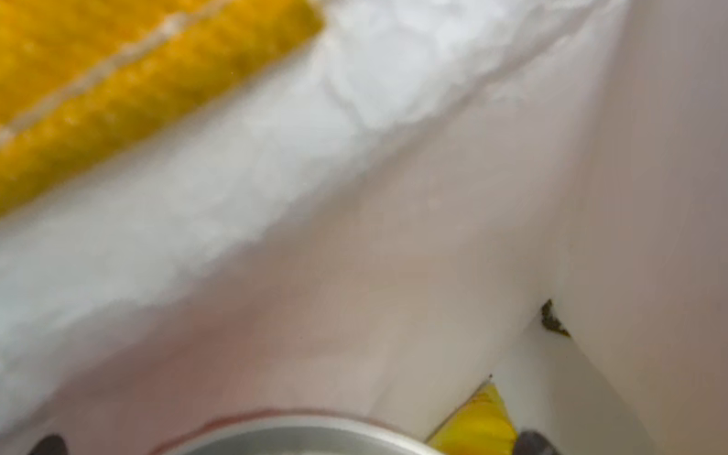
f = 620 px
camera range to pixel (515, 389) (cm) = 23.8
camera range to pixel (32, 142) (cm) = 5.6
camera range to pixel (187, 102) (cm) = 6.0
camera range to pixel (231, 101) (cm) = 6.1
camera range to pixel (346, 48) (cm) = 6.0
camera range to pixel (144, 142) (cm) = 6.1
